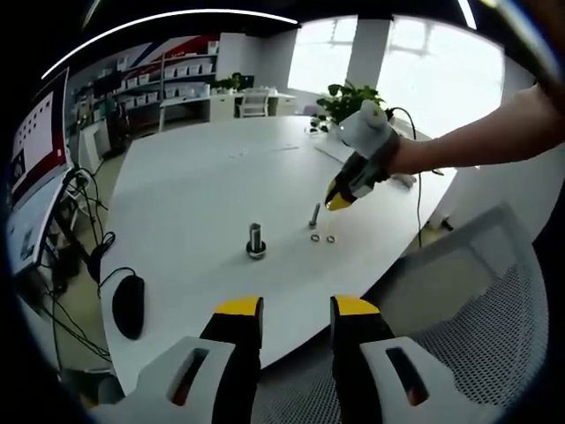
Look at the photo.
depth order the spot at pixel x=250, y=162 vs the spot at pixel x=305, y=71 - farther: the spot at pixel x=305, y=71
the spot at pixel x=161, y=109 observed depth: 7.2 ft
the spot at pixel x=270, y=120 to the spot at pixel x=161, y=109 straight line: 8.5 ft
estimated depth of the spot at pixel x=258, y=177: 1.7 ft
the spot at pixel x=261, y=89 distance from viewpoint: 8.9 ft
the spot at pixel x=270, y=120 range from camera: 3.7 ft
